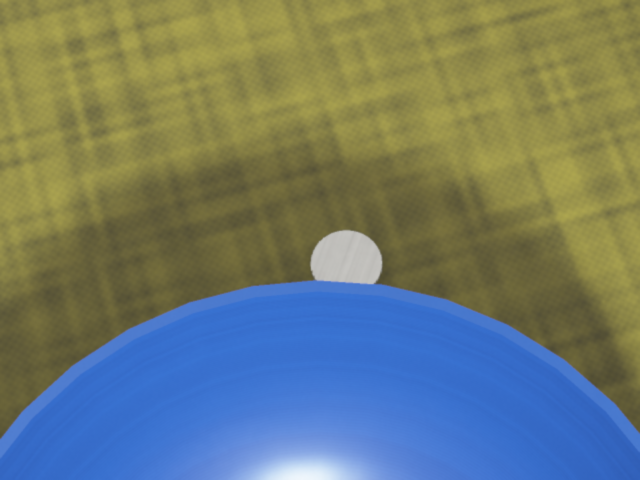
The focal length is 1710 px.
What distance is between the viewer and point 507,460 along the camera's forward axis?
0.444 m

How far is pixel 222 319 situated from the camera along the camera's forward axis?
1.409 feet

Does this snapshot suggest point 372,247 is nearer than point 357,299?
No

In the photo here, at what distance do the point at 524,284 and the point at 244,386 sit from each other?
9.5 cm

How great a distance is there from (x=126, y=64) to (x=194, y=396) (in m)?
0.127

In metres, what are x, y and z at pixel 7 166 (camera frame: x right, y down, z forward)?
(-0.093, -0.022, 0.511)

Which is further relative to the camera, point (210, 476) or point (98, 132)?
point (98, 132)

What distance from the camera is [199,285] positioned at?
0.494 m

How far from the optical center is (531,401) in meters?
0.432

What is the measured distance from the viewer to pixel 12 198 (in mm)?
506

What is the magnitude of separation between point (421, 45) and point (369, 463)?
0.456 feet

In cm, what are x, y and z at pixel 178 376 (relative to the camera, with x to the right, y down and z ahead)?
(-3.6, 3.5, 43.9)

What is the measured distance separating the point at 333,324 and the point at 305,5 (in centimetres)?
13.5

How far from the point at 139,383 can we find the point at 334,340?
5.1cm

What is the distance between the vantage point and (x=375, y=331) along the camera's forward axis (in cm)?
43.8

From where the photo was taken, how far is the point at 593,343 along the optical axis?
1.595 feet

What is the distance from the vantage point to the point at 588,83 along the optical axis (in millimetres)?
521

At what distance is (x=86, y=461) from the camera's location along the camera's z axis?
0.436 meters

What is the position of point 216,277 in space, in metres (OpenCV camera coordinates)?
(-0.030, 0.011, 0.495)

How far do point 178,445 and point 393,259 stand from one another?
9.0 centimetres

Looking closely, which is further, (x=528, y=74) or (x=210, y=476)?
(x=528, y=74)
